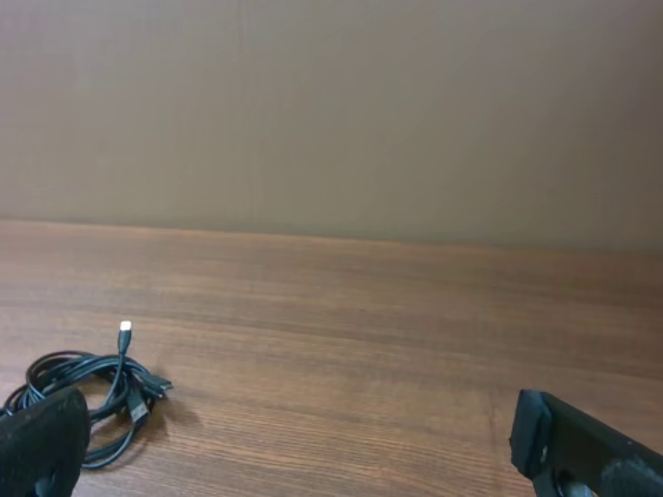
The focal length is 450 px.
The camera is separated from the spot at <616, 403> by 35.7 cm.
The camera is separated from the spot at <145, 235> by 65.7 cm.
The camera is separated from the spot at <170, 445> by 31.3 cm.
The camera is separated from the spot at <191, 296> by 49.9 cm.
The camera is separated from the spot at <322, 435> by 32.5 cm.
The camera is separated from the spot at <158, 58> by 58.5 cm.
